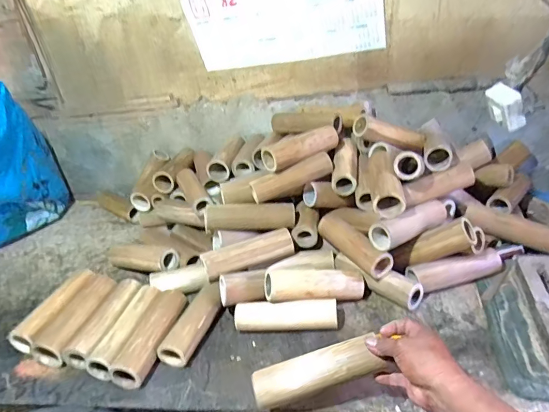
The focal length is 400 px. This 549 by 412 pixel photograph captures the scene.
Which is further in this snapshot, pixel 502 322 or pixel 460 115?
pixel 460 115

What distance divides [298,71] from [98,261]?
2.269ft

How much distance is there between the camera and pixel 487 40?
0.922 m

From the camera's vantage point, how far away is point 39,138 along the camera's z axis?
1.103 m

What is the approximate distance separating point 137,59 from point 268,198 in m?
0.598

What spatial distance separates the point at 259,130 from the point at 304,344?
637 mm

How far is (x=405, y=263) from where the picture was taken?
76.9 cm

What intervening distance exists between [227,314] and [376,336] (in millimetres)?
327

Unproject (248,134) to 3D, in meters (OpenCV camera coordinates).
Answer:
(-0.071, -0.200, 1.135)

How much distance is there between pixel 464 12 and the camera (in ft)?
2.829

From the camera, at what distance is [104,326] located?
0.736 metres

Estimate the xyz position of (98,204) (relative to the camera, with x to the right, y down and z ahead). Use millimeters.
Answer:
(-538, -4, 1271)

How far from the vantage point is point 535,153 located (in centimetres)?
101.4

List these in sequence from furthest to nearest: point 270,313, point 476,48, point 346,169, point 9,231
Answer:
point 9,231 > point 476,48 > point 346,169 > point 270,313

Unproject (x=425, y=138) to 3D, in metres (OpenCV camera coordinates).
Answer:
(0.363, -0.162, 0.944)

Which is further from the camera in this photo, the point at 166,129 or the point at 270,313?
the point at 166,129

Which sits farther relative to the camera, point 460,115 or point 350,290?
point 460,115

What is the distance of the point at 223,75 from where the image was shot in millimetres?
1113

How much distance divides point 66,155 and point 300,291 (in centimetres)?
93.4

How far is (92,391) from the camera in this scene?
0.679 meters

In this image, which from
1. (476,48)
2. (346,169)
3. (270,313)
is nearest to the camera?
(270,313)

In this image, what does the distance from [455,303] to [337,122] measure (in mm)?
476

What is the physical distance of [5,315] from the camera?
87.4cm
